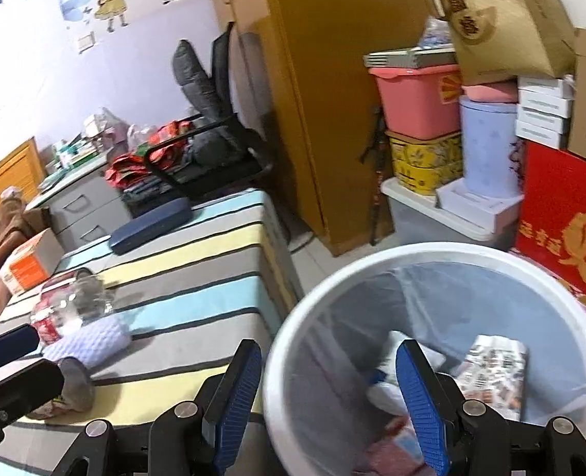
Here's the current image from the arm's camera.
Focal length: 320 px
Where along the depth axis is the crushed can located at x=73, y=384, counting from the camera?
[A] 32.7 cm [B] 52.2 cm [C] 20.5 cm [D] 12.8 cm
C
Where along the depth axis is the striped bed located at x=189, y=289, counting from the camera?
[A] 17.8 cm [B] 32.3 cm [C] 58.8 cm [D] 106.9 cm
B
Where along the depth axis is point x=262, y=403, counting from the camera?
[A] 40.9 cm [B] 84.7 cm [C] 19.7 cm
C
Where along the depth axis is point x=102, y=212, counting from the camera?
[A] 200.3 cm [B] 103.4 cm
B
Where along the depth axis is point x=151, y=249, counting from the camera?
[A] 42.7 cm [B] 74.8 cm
A
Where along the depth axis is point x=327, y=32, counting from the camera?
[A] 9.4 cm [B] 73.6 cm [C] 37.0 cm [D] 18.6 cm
B
